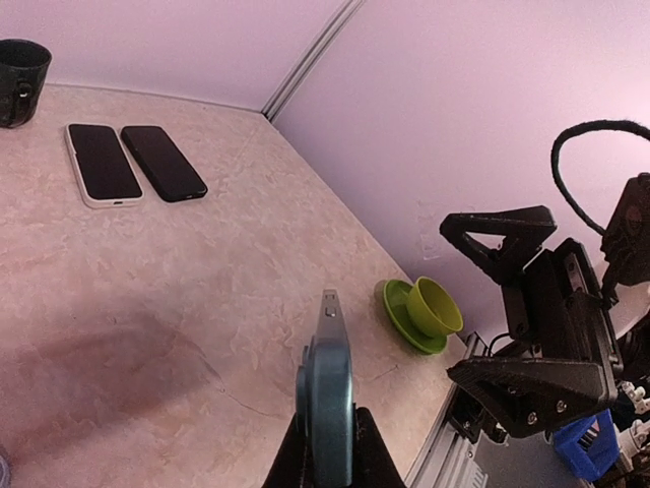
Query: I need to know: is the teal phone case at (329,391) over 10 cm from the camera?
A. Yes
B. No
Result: B. No
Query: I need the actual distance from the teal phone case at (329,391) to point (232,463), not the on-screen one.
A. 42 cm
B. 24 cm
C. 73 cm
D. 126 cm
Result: B. 24 cm
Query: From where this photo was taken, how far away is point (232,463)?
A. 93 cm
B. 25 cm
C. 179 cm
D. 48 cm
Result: B. 25 cm
